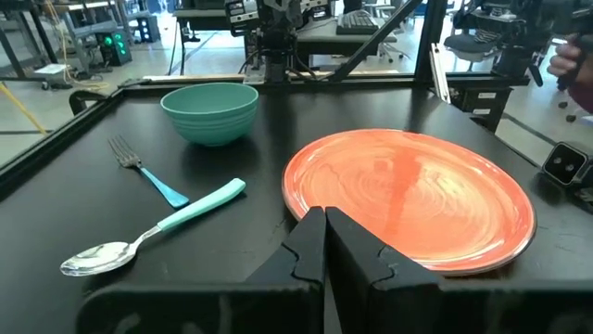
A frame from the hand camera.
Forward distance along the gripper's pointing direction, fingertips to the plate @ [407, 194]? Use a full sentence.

For the fingertips to be even with the plate @ [407, 194], the arm must advance 226 millimetres.

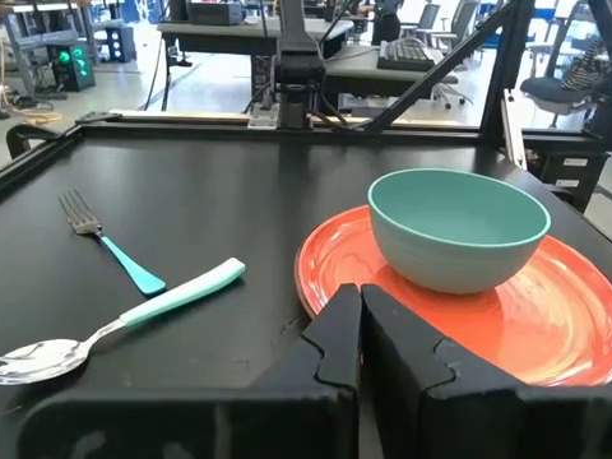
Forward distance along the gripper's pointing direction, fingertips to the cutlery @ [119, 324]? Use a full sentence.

For the fingertips to be even with the cutlery @ [119, 324], the arm must advance 168 millimetres.

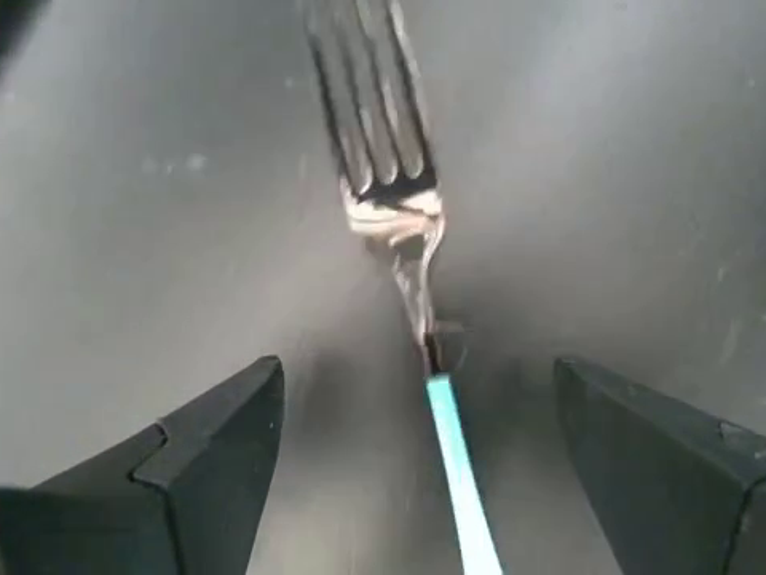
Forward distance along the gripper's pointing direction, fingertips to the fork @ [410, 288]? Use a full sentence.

For the fingertips to be even with the fork @ [410, 288], the arm must advance 10 millimetres.

